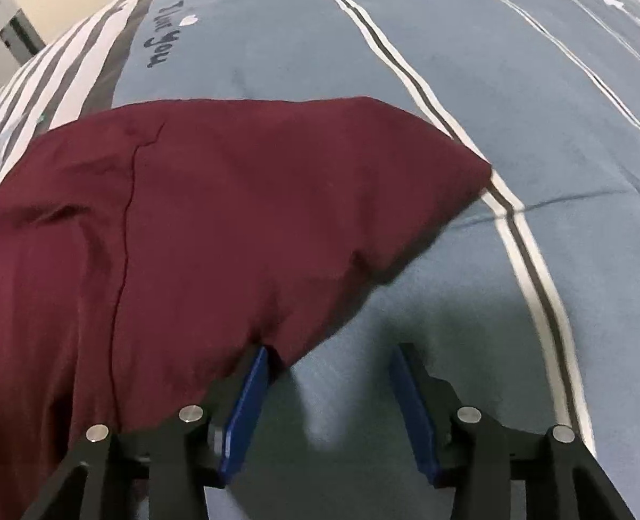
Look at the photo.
Can you measure the maroon garment seen at (180, 228) to the surface at (314, 428)?
[a] 6.5 cm
[b] 30.5 cm
[c] 18.2 cm
[d] 10.8 cm
Answer: d
Which one is more distant from the lens: the surface at (314, 428) or the maroon garment seen at (180, 228)?
[a] the surface at (314, 428)
[b] the maroon garment seen at (180, 228)
Answer: b
Compare the depth of the surface at (449, 195) and the surface at (132, 374). Which is farther?
[a] the surface at (449, 195)
[b] the surface at (132, 374)
Answer: a
Need depth of the surface at (309, 290) from the camera.
[a] 13.0 cm
[b] 6.5 cm
Answer: a
What's the distance to the surface at (549, 128) from the camera position?
[a] 31.1 cm
[b] 8.9 cm
[c] 16.7 cm
Answer: c
I want to know how far the surface at (83, 55) is from the camera.
[a] 75.8 cm
[b] 35.6 cm
[c] 52.0 cm
[d] 110.6 cm
Answer: b
So how far away from us is the surface at (128, 52) in this picture?
[a] 51.3 cm
[b] 30.2 cm
Answer: b
Measure the straight-line distance from the surface at (83, 55) to the surface at (449, 195).
[a] 59.3 cm
[b] 113.1 cm
Answer: a
